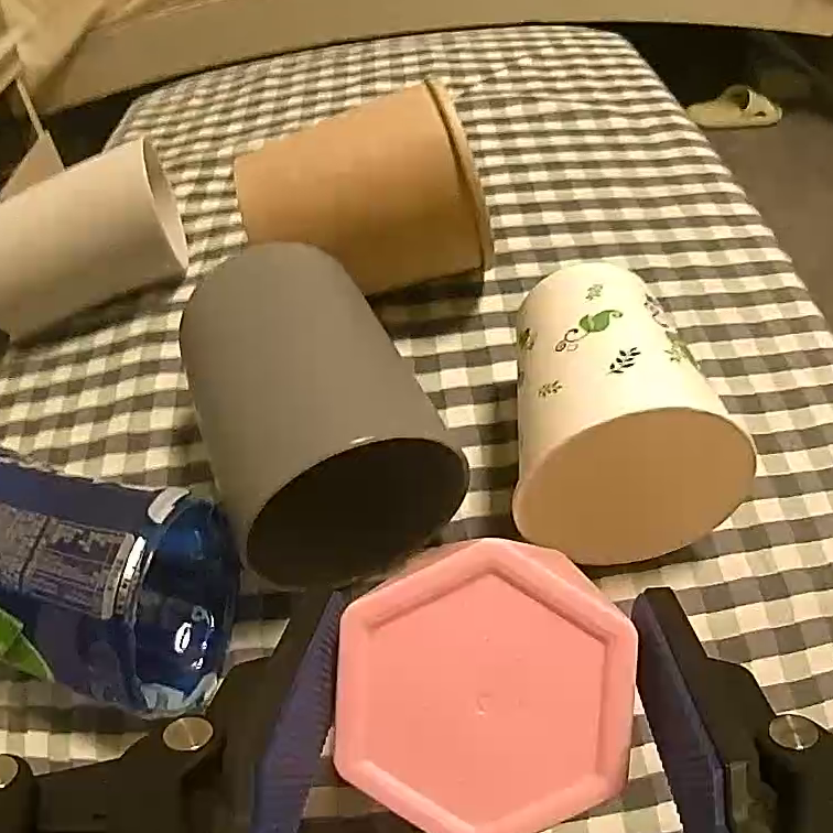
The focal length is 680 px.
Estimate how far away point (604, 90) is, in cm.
39.6
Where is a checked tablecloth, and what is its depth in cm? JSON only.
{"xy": [798, 560], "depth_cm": 21.0}
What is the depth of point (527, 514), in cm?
18.7
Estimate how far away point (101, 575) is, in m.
0.145
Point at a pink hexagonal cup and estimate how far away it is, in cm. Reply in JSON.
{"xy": [485, 691], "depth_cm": 9.2}
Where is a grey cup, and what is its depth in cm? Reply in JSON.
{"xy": [315, 417], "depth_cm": 16.8}
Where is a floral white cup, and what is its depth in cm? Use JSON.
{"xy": [623, 417], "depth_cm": 16.4}
